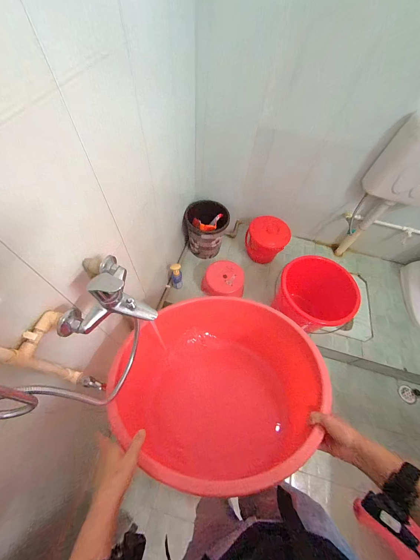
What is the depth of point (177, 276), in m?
1.284
